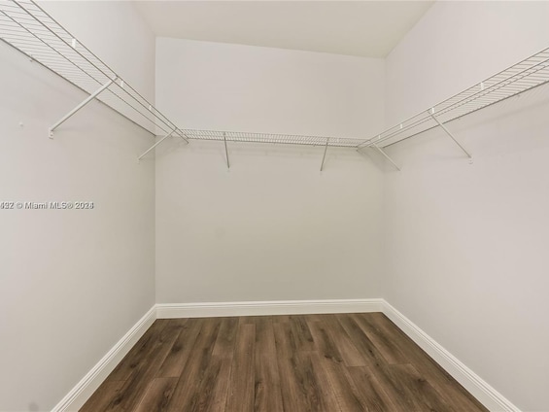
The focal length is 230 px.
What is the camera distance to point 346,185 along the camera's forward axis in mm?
2299

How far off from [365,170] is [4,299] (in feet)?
8.38

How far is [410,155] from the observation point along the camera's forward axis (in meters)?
1.92

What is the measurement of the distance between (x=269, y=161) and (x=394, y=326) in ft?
6.39

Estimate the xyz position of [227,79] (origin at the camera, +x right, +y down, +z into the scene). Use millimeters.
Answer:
(-443, -1213, 2178)

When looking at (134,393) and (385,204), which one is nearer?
(134,393)

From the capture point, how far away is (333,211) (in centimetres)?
230

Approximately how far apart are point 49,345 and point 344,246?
7.15 ft

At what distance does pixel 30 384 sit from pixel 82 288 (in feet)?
1.40

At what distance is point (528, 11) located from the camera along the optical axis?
1.06m

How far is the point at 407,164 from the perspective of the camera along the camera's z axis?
196cm

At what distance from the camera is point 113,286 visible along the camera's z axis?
157cm

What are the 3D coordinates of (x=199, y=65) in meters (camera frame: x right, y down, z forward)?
(-0.70, -1.33, 2.16)

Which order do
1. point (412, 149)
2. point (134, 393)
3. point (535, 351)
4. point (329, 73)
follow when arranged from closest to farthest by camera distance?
1. point (535, 351)
2. point (134, 393)
3. point (412, 149)
4. point (329, 73)

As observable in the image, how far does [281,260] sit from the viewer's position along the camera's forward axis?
227 cm

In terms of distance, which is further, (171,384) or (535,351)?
(171,384)

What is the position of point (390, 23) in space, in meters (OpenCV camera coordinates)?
(0.96, -1.52, 1.86)

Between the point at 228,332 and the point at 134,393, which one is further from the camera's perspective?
the point at 228,332

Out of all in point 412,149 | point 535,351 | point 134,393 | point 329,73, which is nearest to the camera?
point 535,351

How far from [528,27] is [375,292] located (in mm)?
2207

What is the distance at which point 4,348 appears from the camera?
922 millimetres

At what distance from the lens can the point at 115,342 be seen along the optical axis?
159 cm

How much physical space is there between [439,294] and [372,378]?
29.4 inches
